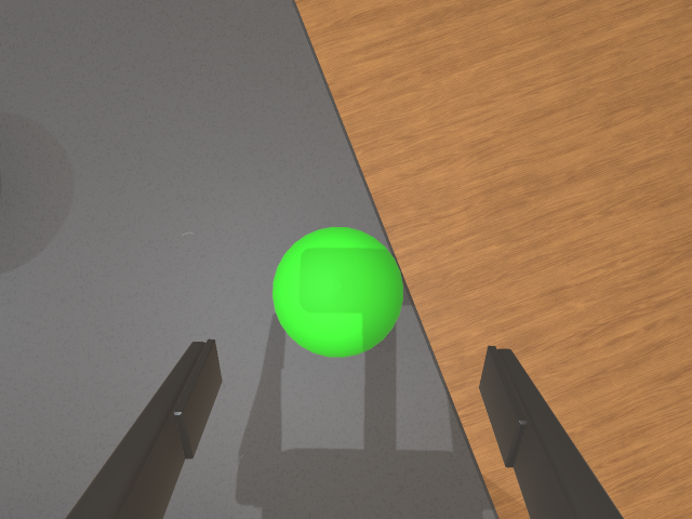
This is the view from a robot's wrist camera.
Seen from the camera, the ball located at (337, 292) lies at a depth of 160 mm.
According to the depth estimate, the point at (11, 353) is 210 mm from the camera.
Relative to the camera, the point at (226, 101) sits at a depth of 232 mm.
